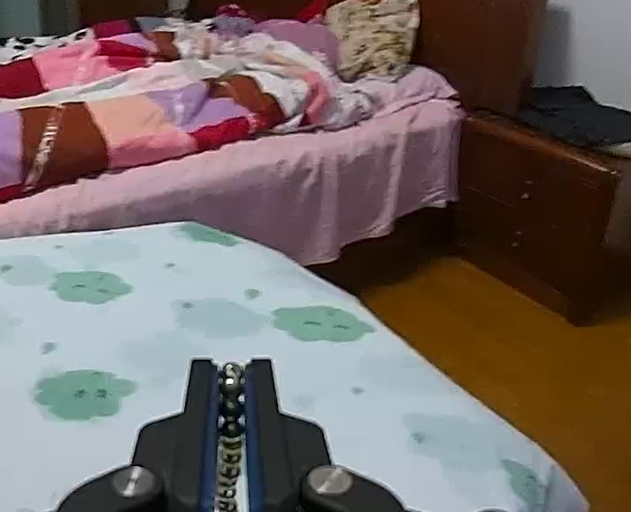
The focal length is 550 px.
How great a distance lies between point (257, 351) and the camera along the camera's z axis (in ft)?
1.157

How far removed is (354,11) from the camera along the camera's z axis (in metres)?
1.733

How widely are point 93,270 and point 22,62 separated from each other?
103.3cm

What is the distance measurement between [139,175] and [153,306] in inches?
28.21

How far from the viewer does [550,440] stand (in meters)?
1.067

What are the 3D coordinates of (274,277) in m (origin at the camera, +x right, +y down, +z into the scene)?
(-0.032, 0.017, 0.433)

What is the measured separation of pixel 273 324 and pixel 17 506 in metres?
0.210

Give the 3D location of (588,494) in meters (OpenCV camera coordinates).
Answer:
(0.570, 0.476, 0.926)

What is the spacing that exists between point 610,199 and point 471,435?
1181mm

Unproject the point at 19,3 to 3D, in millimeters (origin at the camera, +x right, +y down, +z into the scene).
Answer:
(-2129, -1885, 3263)

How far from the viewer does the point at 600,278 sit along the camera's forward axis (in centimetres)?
140.1

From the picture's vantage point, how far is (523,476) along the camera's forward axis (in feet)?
0.908

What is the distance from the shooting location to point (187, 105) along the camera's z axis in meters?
1.200

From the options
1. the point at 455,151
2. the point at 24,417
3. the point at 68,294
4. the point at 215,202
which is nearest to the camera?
the point at 24,417

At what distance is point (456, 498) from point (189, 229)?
1.112 ft

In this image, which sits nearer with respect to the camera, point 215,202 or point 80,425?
point 80,425

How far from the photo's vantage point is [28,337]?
348 millimetres

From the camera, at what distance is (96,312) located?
1.246 ft

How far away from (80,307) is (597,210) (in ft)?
4.226

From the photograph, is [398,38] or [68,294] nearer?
[68,294]

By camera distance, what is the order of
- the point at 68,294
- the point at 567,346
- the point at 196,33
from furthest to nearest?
the point at 196,33
the point at 567,346
the point at 68,294

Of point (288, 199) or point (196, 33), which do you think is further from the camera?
point (196, 33)

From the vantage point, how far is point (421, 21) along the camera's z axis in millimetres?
1684
